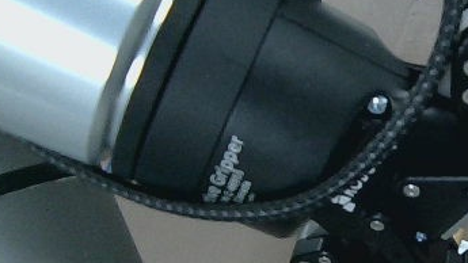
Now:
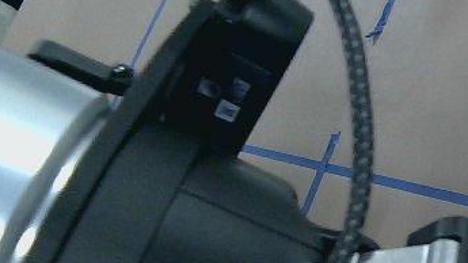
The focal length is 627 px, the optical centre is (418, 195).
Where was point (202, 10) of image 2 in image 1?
moved
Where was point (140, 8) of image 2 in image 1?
out of view
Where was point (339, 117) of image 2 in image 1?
hidden
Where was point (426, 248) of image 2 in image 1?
moved
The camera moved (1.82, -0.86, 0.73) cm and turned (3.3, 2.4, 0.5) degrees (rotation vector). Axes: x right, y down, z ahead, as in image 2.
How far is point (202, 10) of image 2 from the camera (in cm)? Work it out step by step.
In image 1: it moved, so can't triangulate
Depth ≈ 19.1 cm
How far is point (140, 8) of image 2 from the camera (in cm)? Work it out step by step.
In image 1: out of view, so can't triangulate
Depth ≈ 93.4 cm
